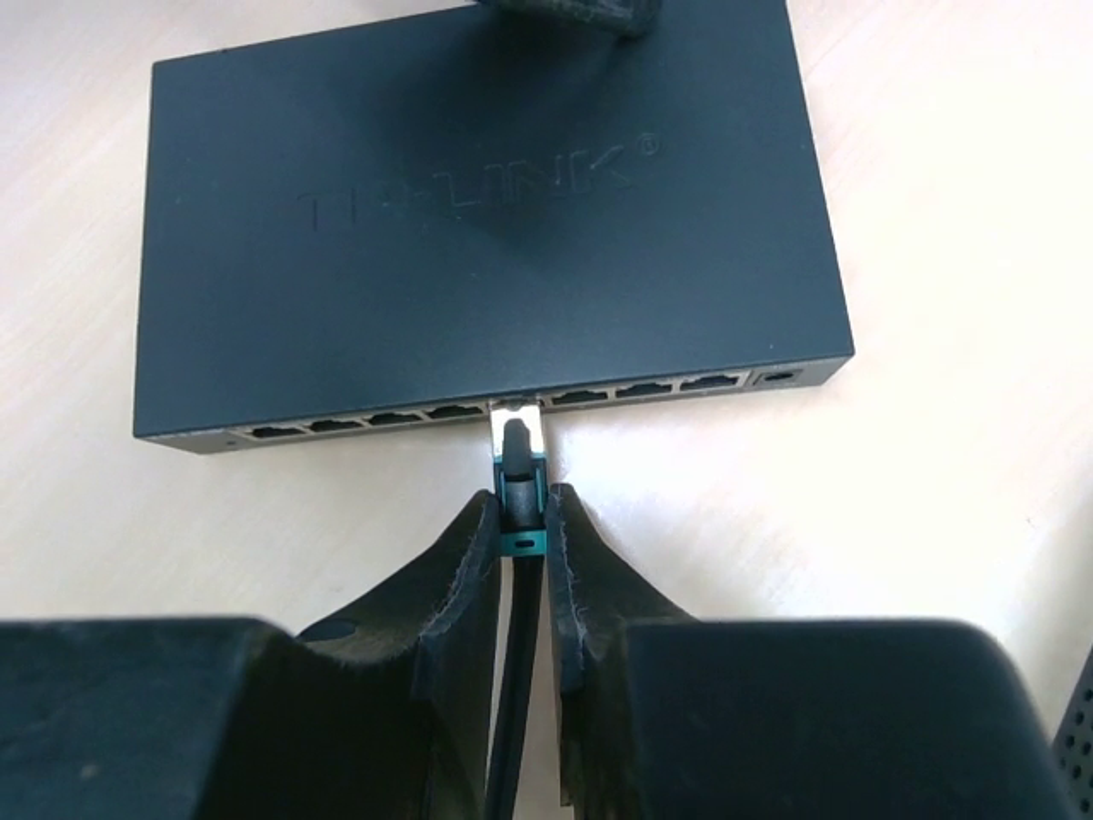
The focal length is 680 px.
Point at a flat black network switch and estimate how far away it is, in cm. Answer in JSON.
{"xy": [480, 207], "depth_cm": 14.7}
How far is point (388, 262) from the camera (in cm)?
14.8
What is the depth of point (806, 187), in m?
0.140
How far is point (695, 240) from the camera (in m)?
0.140
